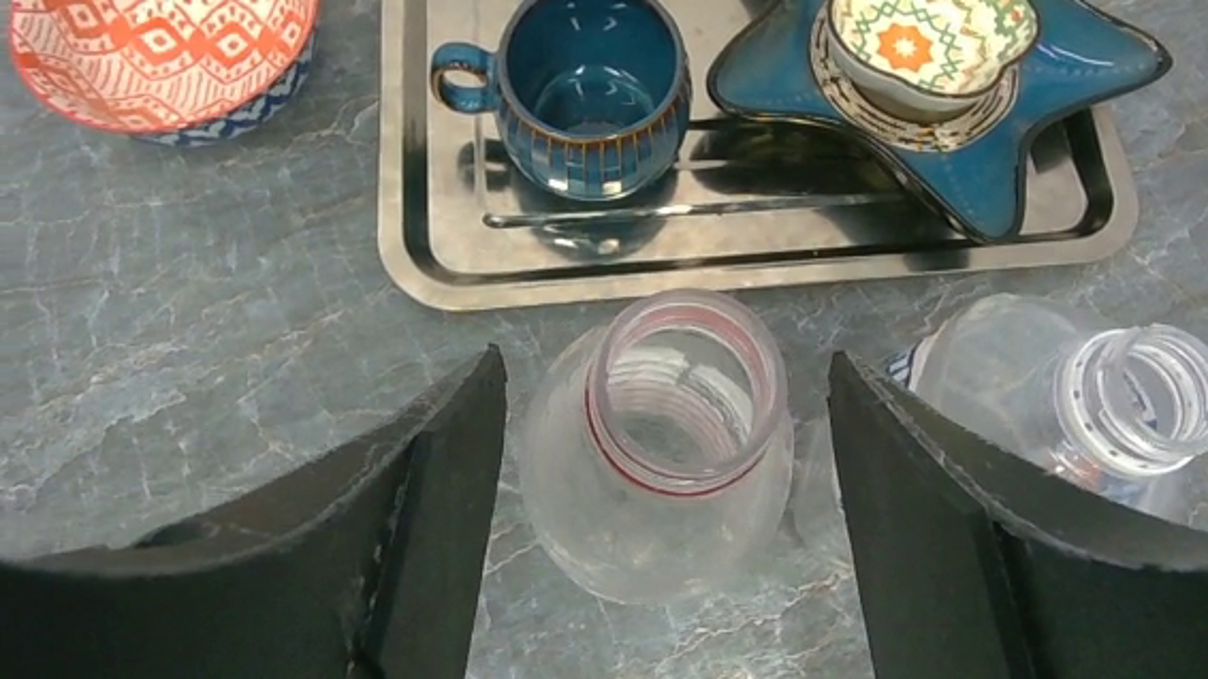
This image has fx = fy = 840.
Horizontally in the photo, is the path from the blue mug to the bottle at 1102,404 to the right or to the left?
right
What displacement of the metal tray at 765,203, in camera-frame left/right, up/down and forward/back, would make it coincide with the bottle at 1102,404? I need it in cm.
right by 4.8cm, down by 5.5cm, back by 21.3cm
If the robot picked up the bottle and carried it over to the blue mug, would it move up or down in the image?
up
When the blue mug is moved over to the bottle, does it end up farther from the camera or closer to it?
closer
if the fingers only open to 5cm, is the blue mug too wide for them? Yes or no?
yes
